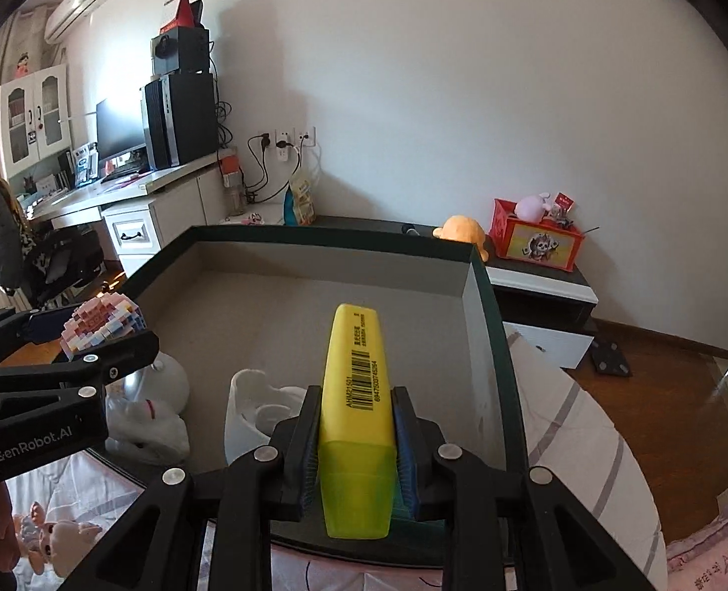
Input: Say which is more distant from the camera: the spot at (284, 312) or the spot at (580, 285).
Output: spot at (580, 285)
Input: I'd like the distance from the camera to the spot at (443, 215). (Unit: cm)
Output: 119.1
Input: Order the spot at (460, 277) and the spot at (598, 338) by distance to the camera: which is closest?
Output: spot at (460, 277)
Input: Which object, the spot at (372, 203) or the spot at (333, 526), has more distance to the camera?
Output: spot at (372, 203)
